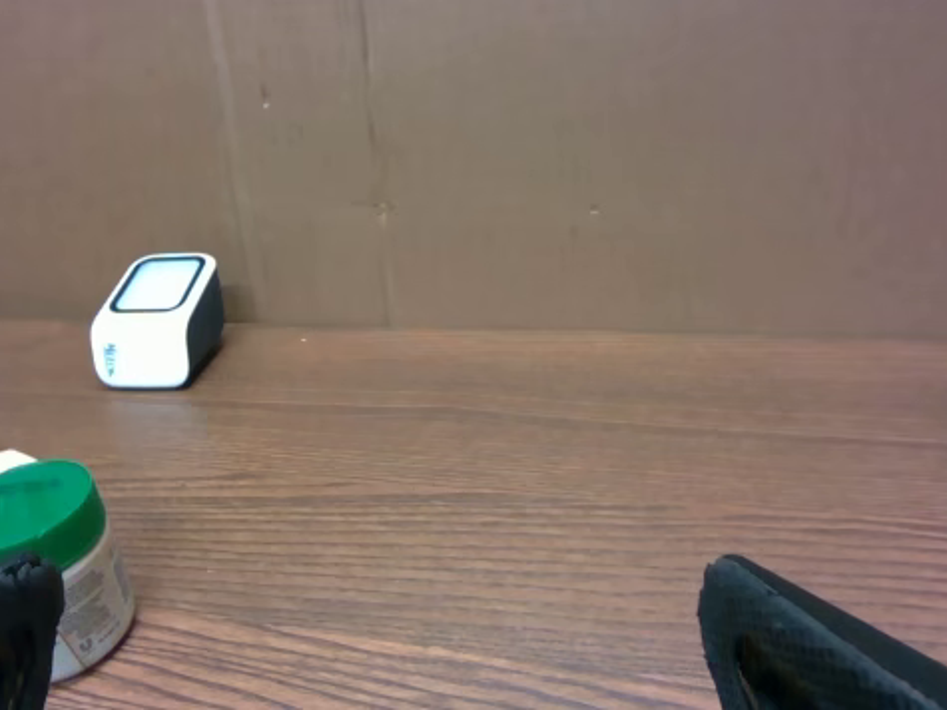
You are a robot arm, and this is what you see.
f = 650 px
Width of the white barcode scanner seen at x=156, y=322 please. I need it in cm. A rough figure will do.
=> I'd put it at 12 centimeters.
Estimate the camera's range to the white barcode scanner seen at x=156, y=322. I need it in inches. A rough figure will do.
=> 22 inches, roughly.
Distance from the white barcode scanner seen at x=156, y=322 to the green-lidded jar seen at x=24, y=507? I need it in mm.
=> roughly 280 millimeters
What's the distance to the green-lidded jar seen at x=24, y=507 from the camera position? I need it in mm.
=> Estimated at 289 millimeters.
